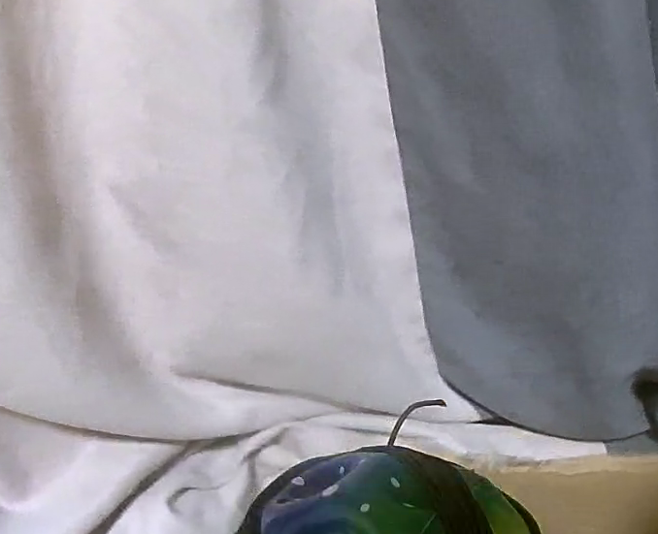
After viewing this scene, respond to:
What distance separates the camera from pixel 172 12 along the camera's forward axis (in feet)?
1.06

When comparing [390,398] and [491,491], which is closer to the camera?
[491,491]

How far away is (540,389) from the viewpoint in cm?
44.1

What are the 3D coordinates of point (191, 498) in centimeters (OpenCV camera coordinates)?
(-11.0, 17.5, 43.1)

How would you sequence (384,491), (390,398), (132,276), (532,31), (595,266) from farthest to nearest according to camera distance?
(390,398) > (132,276) > (595,266) > (532,31) > (384,491)

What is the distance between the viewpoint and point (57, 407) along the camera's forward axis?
35.3 centimetres

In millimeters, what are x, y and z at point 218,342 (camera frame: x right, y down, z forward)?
(-77, 51, 412)

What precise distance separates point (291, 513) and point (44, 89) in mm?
349

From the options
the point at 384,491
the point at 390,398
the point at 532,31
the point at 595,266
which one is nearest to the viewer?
the point at 384,491

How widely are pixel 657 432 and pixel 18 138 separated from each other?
0.56 meters

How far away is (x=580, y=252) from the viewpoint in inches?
14.53

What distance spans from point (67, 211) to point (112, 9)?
135 mm

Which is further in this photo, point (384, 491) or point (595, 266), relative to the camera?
point (595, 266)

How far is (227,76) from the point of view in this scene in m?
0.34

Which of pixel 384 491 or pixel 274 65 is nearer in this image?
pixel 384 491

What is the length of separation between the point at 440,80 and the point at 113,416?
0.32 metres

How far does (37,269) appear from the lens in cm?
33.0

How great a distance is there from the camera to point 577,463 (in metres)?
0.28

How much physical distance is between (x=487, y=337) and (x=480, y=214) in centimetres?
10.4

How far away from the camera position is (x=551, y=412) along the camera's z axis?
448mm

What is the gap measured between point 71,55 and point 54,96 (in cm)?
2.9

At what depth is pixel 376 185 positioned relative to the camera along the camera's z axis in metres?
0.44

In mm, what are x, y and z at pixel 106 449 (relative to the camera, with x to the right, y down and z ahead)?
(-170, 128, 412)
